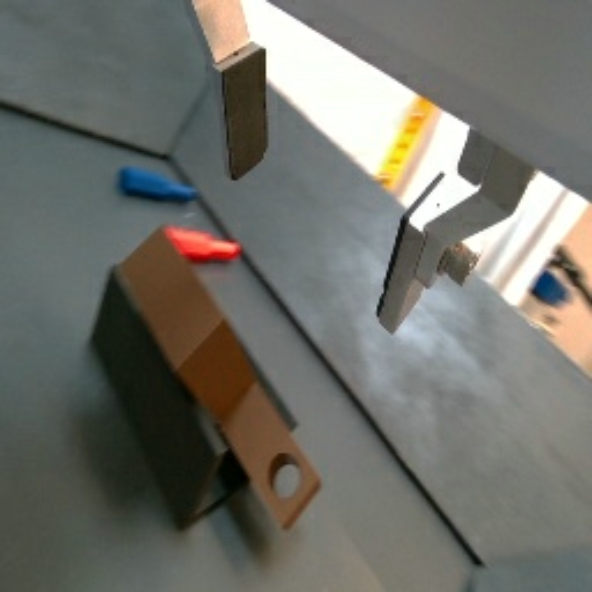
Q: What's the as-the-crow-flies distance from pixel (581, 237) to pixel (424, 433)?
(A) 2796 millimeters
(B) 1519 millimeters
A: A
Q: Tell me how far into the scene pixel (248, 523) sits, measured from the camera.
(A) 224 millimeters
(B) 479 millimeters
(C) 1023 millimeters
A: A
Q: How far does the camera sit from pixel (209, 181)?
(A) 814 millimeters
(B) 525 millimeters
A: B
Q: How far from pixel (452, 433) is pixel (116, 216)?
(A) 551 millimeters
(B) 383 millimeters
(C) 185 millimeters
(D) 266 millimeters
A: B
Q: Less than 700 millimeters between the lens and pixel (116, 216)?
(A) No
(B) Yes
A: B
